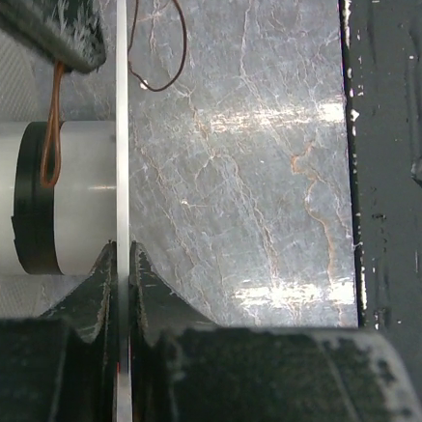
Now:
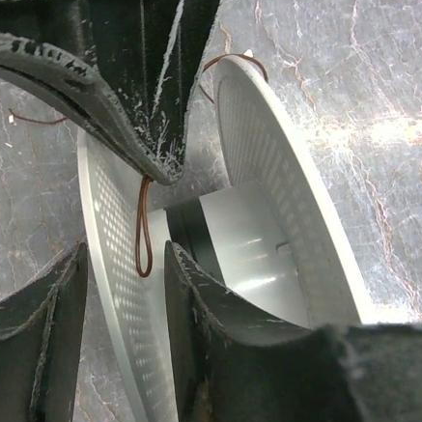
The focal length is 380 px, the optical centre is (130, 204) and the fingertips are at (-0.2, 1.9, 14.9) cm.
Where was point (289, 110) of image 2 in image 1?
[184, 140]
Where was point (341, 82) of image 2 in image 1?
[231, 112]
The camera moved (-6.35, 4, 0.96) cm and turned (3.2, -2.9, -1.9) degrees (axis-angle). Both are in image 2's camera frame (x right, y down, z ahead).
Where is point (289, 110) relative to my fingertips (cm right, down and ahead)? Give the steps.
Same point in image 1: (184, 140)
Lens distortion: small
Without the rotation = (184, 140) rotated by (-3.2, 2.9, 1.9) degrees = (205, 163)
Parallax in x = 205 - 289 = -84 px
Pixels from centre = 205 - 130 = 75 px
Depth = (focal length * move right - pixels from centre * move ahead) / parallax = (380 * (-6.35) - 75 * 0.96) / (-84) = (-2413 - 72) / (-84) = -2485 / (-84) = 29.6 cm
Right of the camera = (x - centre x) * depth / focal length = (289 - 130) * 29.6 / 380 = 12.4 cm
Down from the camera = (y - centre y) * depth / focal length = (110 - 204) * 29.6 / 380 = -7.3 cm
From the fingertips = (right, down, depth) - fingertips = (12.4, -7.3, 29.6) - (-0.2, 1.9, 14.9) = (12.6, -9.2, 14.7) cm
Between the fingers? no
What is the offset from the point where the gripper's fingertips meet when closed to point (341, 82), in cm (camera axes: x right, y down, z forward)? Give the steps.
Same point in image 1: (231, 112)
Lens distortion: small
Without the rotation = (231, 112) rotated by (-3.2, 2.9, 1.9) degrees = (253, 137)
Parallax in x = 253 - 341 = -88 px
Pixels from centre = 253 - 130 = 123 px
Depth = (focal length * move right - pixels from centre * move ahead) / parallax = (380 * (-6.35) - 123 * 0.96) / (-88) = (-2413 - 118.08) / (-88) = -2531.08 / (-88) = 28.8 cm
Right of the camera ≈ 16.2 cm
Down from the camera ≈ -9.4 cm
From the fingertips = (right, down, depth) - fingertips = (16.2, -9.4, 28.8) - (-0.2, 1.9, 14.9) = (16.4, -11.3, 13.9) cm
Between the fingers? no
